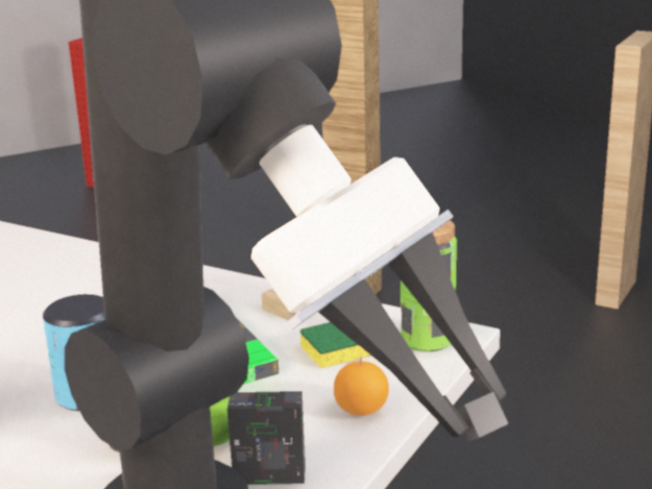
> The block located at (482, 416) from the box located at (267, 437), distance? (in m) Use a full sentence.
The 3D distance between the block located at (482, 416) and the box located at (267, 437) comes to 0.392 meters.
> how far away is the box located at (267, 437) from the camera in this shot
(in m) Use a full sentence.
Measured from the camera, the box located at (267, 437) is 0.973 meters away.
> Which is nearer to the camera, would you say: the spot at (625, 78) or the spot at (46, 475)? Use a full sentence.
In this photo, of the spot at (625, 78) and the spot at (46, 475), the one closer to the camera is the spot at (46, 475).
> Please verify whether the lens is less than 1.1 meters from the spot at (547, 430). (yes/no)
no
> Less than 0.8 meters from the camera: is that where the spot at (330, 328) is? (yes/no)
no
